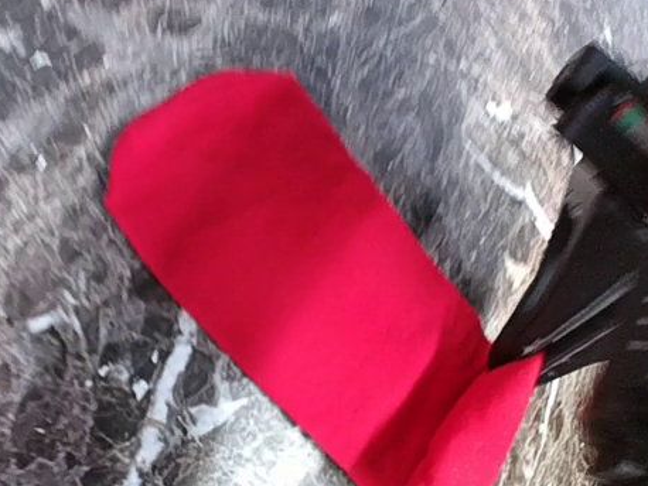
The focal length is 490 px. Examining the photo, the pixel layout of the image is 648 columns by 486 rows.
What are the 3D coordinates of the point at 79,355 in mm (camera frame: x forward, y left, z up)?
(119, 67, -31)

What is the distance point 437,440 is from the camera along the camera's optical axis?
158 mm

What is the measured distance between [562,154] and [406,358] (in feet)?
0.53

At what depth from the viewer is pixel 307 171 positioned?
0.16m

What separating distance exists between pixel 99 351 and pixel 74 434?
0.98 inches

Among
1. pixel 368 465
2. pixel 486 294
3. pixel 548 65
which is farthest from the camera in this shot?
pixel 548 65

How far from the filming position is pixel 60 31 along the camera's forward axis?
13.1cm

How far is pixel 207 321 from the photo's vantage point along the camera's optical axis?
0.454ft

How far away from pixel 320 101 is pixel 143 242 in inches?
3.26

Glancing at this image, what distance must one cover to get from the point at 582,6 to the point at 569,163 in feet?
0.56

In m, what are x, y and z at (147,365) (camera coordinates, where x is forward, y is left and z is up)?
(0.127, 0.049, -0.034)

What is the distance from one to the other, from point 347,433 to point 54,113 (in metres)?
0.14

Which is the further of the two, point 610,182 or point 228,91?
point 228,91

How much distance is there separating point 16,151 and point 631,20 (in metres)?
0.51

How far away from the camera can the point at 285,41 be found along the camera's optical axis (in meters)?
0.17

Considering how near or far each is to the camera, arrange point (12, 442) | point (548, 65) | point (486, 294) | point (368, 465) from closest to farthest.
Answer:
point (12, 442) < point (368, 465) < point (486, 294) < point (548, 65)

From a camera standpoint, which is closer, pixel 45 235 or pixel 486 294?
pixel 45 235

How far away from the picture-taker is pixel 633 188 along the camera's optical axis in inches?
4.00

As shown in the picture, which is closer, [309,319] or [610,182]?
[610,182]

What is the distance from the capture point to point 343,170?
0.17 meters

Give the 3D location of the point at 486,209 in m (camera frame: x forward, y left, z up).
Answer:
(0.205, -0.071, 0.015)

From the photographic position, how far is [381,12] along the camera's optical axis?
0.20 m

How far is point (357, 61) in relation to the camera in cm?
18.6
